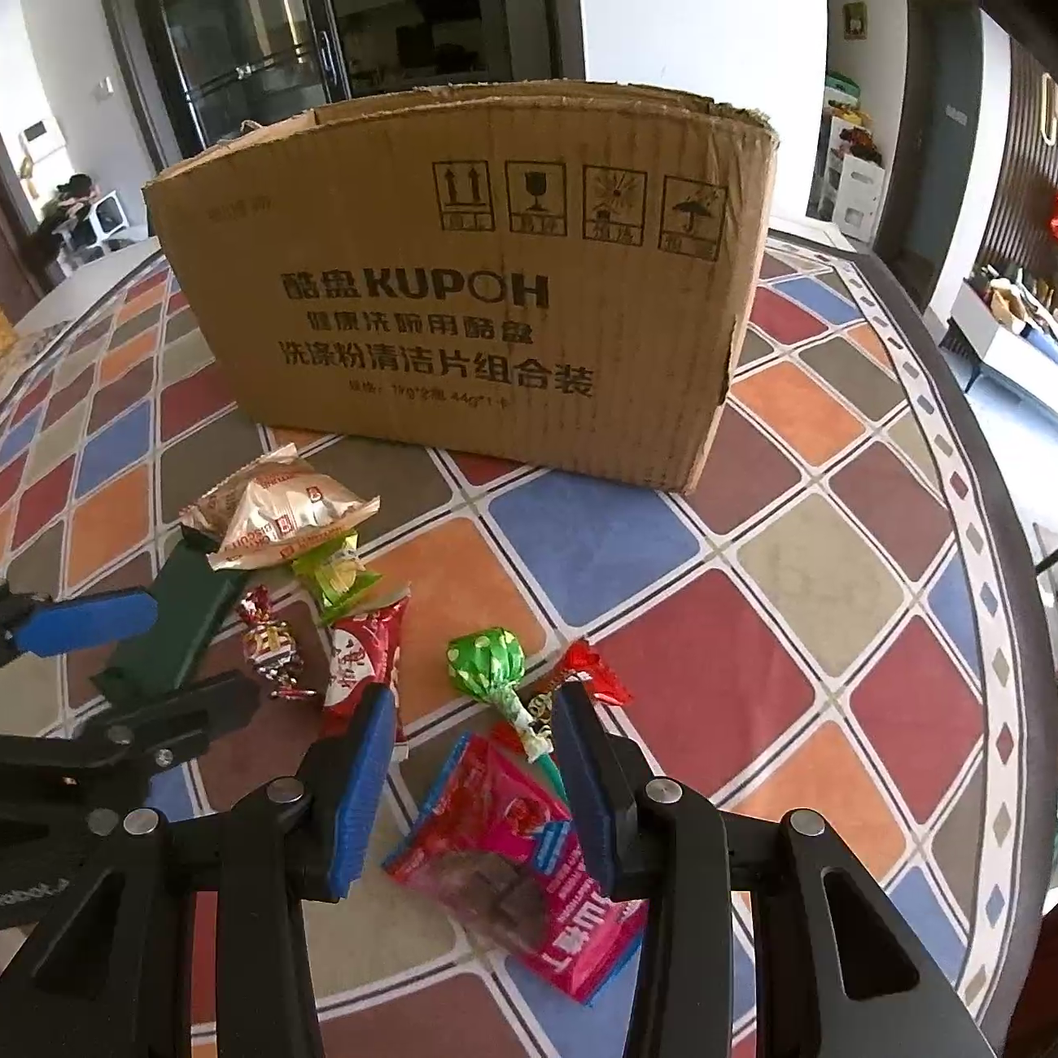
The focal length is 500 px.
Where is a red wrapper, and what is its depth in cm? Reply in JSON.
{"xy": [364, 644], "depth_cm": 16.1}
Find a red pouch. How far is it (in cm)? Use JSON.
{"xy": [490, 846], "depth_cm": 12.6}
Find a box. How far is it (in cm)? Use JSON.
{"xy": [495, 269], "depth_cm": 13.6}
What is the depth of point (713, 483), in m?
0.203
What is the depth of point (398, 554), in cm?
20.1
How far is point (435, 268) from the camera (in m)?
0.141
